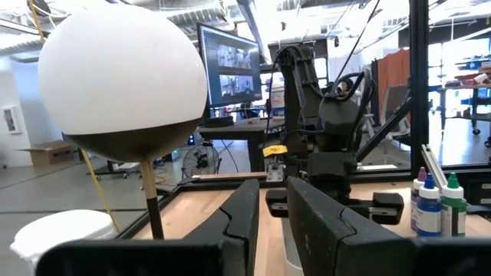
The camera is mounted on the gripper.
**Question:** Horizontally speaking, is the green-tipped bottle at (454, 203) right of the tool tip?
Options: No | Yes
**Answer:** Yes

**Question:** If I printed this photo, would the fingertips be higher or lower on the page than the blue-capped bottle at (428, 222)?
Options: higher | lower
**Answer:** higher

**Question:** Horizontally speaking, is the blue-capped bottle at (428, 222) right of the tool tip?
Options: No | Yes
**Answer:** Yes

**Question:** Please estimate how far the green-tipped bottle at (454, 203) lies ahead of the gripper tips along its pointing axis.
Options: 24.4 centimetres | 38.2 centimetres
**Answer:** 24.4 centimetres

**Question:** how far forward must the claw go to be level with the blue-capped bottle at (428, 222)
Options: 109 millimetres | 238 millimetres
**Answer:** 238 millimetres

